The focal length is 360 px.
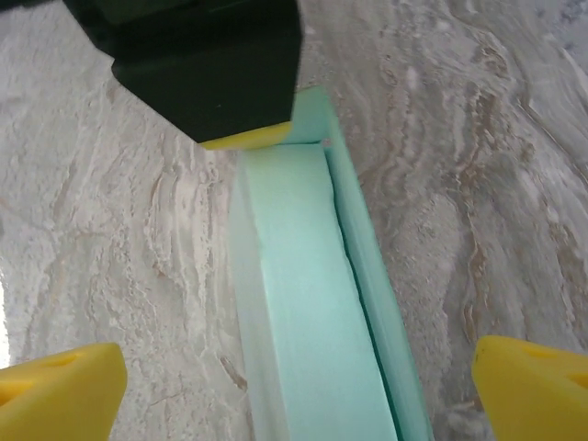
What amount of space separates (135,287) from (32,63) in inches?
7.90

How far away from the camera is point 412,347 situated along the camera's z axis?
24.7 cm

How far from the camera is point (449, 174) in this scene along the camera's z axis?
322mm

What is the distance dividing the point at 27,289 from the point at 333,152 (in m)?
0.20

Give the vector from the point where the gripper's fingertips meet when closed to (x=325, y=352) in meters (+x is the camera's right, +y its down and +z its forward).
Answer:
(0.010, 0.013, 0.038)

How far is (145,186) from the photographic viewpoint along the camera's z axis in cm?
25.4

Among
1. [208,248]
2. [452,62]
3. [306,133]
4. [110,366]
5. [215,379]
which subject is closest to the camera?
[110,366]

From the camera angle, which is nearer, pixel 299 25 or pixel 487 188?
pixel 299 25

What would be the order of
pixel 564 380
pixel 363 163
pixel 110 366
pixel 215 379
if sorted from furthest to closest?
pixel 363 163 > pixel 215 379 > pixel 110 366 > pixel 564 380

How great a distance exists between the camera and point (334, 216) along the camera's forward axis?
154 millimetres

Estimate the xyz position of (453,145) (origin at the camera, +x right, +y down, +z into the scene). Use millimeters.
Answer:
(150, -71, 339)

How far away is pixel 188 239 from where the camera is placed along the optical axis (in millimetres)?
245

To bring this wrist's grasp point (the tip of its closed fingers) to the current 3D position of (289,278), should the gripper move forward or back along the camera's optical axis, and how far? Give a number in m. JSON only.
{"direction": "forward", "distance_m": 0.047}

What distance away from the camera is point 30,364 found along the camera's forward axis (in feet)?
0.26

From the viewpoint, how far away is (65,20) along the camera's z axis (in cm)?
30.1

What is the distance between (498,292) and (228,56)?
0.28m

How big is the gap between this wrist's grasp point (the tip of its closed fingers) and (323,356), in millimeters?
40

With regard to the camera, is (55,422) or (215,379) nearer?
(55,422)

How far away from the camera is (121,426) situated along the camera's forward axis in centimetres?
19.3

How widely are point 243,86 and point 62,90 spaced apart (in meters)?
0.24

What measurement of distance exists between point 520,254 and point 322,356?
25.0cm

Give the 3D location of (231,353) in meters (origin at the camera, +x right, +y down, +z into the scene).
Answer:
(-0.040, 0.082, 0.221)

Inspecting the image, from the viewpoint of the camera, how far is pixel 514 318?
27.4cm

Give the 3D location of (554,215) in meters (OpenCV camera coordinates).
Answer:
(0.241, -0.005, 0.330)

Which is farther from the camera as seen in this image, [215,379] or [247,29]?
[215,379]

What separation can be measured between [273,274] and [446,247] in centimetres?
19.7

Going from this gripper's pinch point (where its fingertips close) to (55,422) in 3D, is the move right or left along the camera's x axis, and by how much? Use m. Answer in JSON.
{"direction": "left", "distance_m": 0.048}
